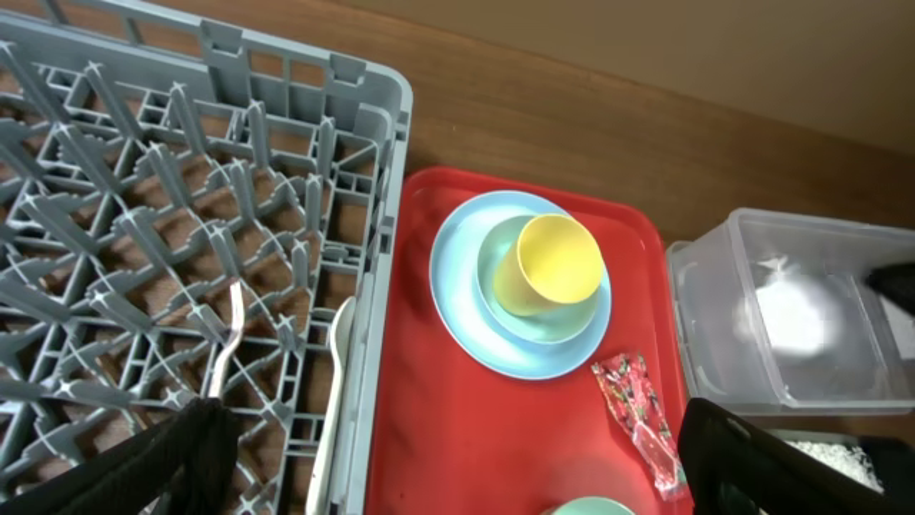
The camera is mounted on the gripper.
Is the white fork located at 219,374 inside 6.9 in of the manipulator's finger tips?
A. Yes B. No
B. No
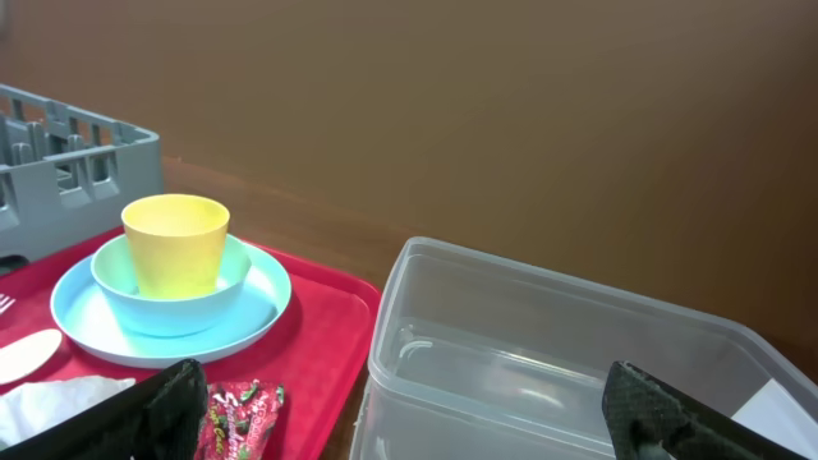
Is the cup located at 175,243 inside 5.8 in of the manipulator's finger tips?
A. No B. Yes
A. No
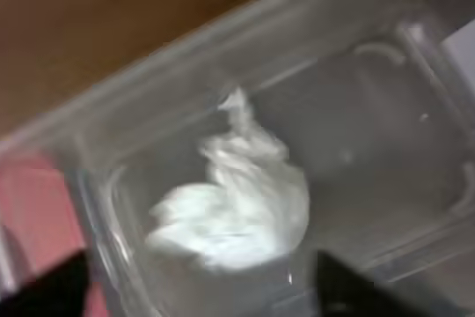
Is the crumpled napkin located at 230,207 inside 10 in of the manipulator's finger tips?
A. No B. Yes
B. Yes
